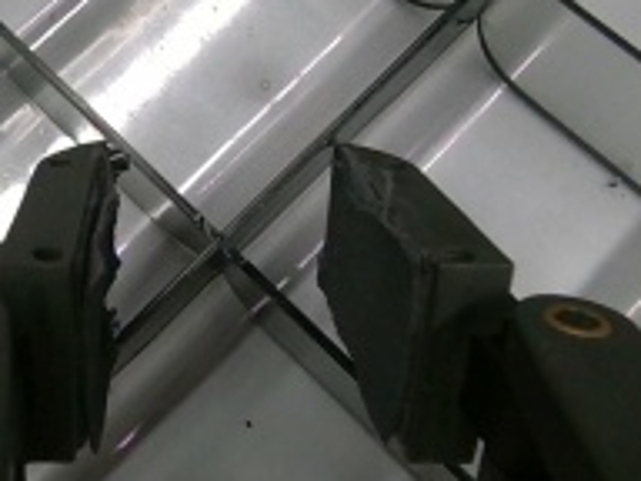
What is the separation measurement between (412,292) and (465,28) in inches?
2.90

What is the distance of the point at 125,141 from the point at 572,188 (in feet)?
0.24

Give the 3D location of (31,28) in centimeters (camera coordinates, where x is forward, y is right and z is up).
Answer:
(12.2, -5.2, 3.8)

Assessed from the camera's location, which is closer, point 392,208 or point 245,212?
point 392,208

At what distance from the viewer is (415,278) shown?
66 mm

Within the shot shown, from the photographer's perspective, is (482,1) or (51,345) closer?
(51,345)

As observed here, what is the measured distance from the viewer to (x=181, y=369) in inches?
4.50

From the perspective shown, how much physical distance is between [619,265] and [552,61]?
0.113ft

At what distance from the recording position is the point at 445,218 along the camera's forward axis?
0.07 m

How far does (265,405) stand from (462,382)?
53 millimetres

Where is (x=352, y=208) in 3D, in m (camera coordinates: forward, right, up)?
(0.080, 0.003, 0.003)

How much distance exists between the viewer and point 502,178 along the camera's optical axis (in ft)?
0.42

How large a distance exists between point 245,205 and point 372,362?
0.05 meters

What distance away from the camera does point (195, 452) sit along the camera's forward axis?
112 mm

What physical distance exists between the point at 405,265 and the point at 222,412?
0.06 meters

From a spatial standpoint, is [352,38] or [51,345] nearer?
[51,345]

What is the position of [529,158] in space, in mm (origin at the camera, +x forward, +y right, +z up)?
(130, 34, 14)

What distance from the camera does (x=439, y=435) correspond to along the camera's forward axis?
0.07m

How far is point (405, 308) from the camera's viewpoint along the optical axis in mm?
68

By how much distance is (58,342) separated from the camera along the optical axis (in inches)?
2.41

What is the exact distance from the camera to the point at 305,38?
0.13 m
